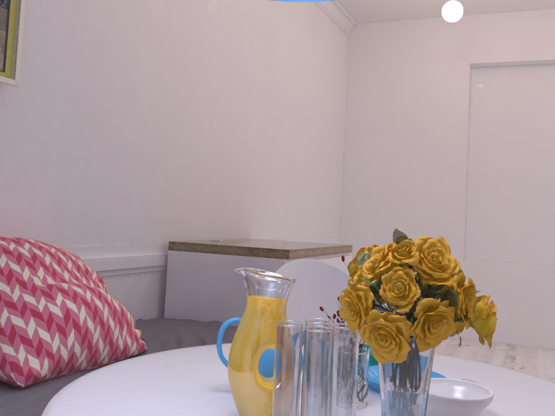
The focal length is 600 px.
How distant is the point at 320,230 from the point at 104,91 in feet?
9.81

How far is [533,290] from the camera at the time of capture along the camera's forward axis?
201 inches

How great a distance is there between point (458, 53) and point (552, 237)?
1.84 m

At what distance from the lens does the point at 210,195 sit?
3496mm

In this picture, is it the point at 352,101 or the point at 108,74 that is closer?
the point at 108,74

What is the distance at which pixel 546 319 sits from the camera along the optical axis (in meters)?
5.07

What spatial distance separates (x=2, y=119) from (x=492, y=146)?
4.40m

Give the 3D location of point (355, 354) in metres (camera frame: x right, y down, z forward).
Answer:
(0.13, 0.24, 0.98)

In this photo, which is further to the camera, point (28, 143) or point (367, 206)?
point (367, 206)

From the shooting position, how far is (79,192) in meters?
2.51

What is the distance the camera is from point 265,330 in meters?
1.03

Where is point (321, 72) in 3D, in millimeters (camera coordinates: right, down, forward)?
(381, -1173, 5151)

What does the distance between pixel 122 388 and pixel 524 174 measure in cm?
483

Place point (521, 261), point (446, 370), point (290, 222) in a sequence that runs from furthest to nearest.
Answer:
point (521, 261) → point (290, 222) → point (446, 370)

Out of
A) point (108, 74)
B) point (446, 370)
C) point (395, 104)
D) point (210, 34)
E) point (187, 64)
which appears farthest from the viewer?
point (395, 104)

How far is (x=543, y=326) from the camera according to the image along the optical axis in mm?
5076

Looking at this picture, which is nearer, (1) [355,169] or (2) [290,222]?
(2) [290,222]

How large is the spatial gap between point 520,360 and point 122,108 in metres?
3.51

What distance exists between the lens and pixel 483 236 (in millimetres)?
5423

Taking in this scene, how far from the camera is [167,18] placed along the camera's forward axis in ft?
9.90

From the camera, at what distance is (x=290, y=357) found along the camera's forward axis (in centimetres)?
98

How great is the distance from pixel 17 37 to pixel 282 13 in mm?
2568

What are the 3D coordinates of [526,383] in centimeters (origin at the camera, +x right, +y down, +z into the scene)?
(58, 41, 141)
